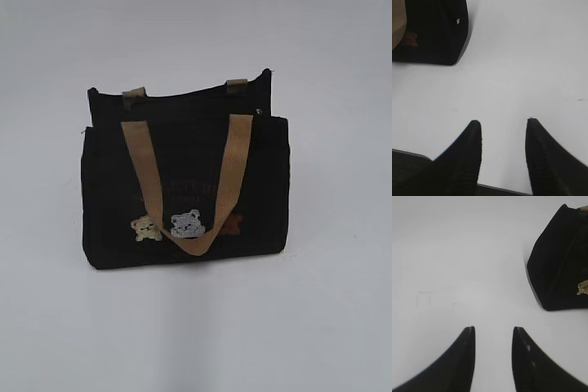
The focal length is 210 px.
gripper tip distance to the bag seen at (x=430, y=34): 322 mm.
